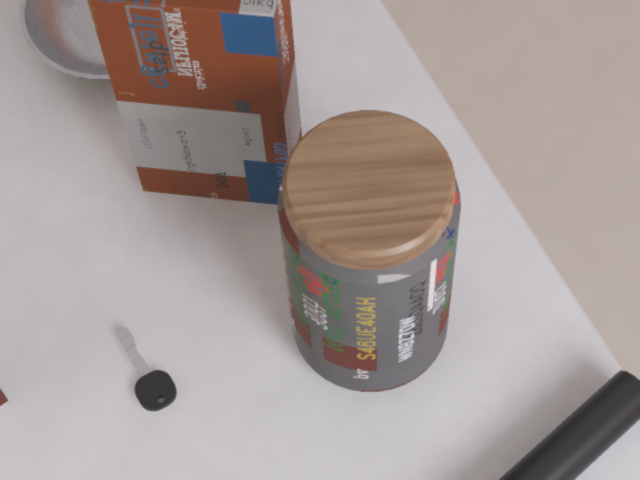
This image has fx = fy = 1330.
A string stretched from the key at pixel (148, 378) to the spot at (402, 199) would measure 19.7 cm.
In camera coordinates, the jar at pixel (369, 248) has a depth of 56.3 cm.
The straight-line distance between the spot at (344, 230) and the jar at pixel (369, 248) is 1.4 cm.
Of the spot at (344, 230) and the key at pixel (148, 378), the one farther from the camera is the key at pixel (148, 378).
